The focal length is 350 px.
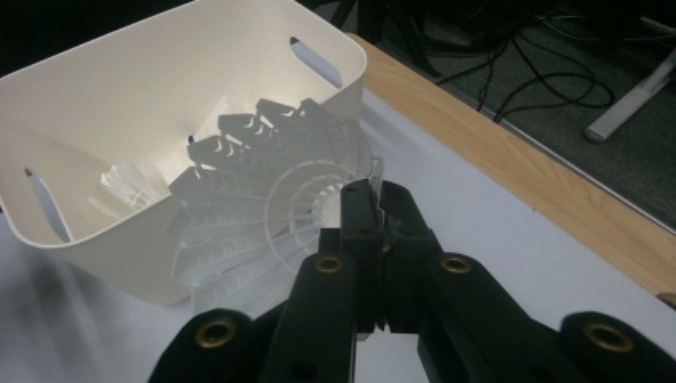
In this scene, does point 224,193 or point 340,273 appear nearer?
point 340,273

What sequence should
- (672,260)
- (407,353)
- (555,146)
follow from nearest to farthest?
1. (407,353)
2. (672,260)
3. (555,146)

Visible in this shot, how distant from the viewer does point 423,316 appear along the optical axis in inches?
2.86

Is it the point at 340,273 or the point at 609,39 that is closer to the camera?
the point at 340,273

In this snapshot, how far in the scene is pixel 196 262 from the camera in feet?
0.502

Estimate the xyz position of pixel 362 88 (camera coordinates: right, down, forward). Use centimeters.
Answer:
(2.0, -8.0, 27.0)

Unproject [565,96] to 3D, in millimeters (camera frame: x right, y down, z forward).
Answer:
(894, -370, 1351)

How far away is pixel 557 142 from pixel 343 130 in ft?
4.331

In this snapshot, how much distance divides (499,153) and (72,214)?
17.54 inches

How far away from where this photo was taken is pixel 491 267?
327 mm

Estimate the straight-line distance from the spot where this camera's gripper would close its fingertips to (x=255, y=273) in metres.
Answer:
0.070

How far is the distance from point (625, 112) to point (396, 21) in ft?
3.005

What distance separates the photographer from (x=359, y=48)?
10.77 inches

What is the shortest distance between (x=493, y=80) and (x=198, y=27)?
1365 mm

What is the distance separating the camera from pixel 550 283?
31.8 centimetres

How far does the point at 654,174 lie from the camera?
113.8cm

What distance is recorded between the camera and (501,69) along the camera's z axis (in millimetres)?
1453

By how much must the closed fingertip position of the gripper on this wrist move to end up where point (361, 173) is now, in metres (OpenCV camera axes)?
(0.002, -0.015, 0.050)

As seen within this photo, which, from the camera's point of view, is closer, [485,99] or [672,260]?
[672,260]

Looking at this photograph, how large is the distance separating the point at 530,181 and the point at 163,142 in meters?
0.423

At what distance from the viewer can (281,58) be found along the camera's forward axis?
0.379m

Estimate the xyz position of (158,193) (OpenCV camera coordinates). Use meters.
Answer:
(-0.179, 0.003, 0.346)

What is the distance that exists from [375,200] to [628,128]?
156.4 centimetres

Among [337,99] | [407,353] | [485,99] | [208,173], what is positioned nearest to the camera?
[208,173]

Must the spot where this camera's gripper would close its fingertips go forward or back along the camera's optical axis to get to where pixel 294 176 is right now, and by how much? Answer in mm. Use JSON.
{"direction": "forward", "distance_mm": 56}

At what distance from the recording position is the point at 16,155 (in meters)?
0.262

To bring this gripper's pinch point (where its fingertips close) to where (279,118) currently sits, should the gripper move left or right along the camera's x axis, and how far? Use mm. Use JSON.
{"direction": "left", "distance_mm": 36}
